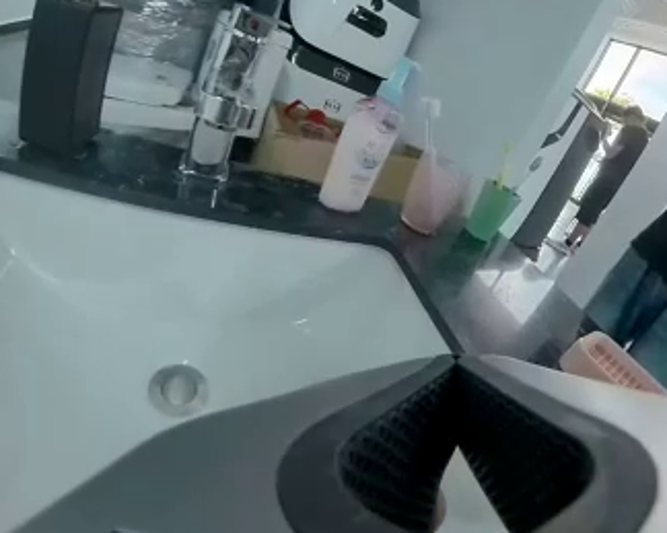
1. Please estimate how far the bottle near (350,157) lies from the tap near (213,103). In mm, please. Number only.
174
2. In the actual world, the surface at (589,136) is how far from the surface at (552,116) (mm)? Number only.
684
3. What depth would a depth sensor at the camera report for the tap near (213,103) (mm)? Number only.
198
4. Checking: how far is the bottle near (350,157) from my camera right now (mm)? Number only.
338
